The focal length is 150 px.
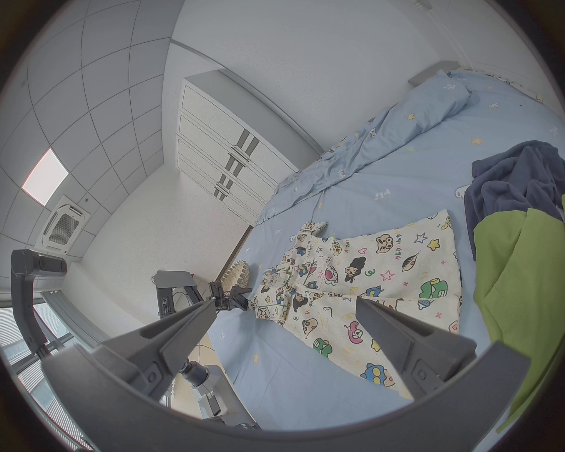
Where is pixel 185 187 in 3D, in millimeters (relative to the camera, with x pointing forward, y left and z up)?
(3302, 2377, 970)

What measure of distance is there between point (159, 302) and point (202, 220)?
3289mm

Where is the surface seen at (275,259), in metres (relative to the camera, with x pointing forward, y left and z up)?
(0.685, 0.027, -0.153)

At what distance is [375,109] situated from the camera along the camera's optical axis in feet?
3.44

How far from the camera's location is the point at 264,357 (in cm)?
34.0

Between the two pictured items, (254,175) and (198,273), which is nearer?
(254,175)

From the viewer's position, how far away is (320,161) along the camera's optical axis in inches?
37.72

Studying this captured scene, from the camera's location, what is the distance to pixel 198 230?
3.25 m

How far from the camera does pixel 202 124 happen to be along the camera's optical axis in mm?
1343

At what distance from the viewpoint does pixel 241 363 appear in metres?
0.38

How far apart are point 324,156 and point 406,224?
0.92 metres

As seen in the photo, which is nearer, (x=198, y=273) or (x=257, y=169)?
(x=257, y=169)

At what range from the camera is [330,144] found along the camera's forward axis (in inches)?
60.98

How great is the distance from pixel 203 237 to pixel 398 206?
3629 millimetres

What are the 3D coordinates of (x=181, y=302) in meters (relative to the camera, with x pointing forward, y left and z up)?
(2.480, 1.975, -1.490)

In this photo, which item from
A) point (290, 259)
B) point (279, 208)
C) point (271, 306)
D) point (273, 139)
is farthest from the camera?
point (273, 139)

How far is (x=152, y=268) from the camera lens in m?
2.59

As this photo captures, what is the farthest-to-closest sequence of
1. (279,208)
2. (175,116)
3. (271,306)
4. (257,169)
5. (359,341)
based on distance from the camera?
1. (175,116)
2. (257,169)
3. (279,208)
4. (271,306)
5. (359,341)

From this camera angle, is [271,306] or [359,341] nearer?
[359,341]

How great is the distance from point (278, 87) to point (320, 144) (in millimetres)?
779

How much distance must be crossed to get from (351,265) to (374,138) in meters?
0.54

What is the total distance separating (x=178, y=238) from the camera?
3.01m

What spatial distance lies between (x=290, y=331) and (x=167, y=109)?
10.785 feet
